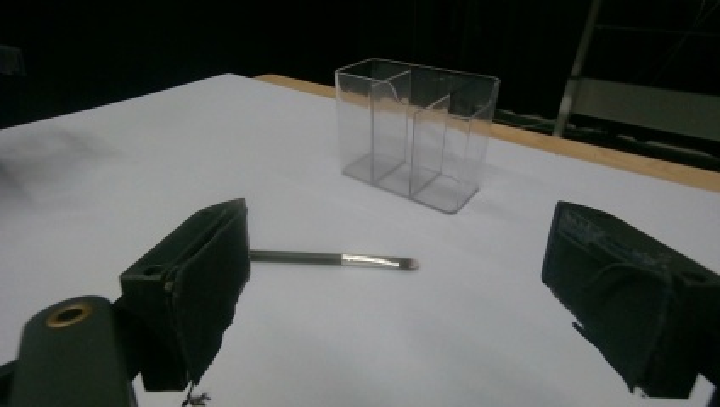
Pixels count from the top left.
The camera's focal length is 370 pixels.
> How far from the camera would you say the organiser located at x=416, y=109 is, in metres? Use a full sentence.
The camera sees the organiser located at x=416, y=109 at a depth of 0.282m.
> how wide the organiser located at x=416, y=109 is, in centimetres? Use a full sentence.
Edge to edge, the organiser located at x=416, y=109 spans 13.2cm.
